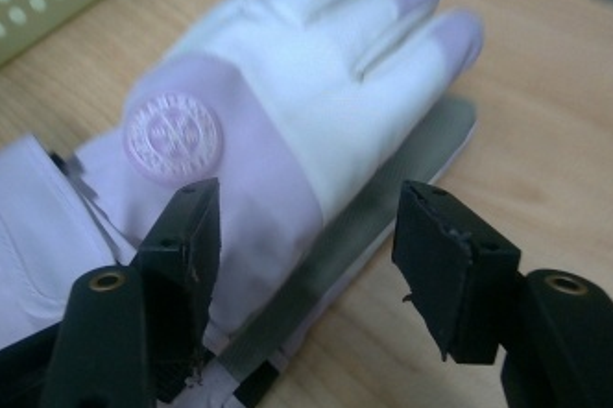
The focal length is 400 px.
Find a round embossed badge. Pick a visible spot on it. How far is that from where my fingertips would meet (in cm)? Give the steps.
Where the fingertips would meet: at (300, 216), depth: about 11.2 cm
Round embossed badge: at (172, 126), depth: about 12.2 cm
Forward = object depth - fingertip depth = 12.2 - 11.2 = 1.0 cm
Right of the fingertips: about -3.8 cm
Down from the fingertips: about -2.7 cm
Straight-line distance = sqrt(forward^2 + right^2 + down^2) = sqrt(1.0^2 + (-3.8)^2 + (-2.7)^2) = 4.8 cm
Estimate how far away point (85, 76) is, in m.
0.247
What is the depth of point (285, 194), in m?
0.119
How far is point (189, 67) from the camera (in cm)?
13.0
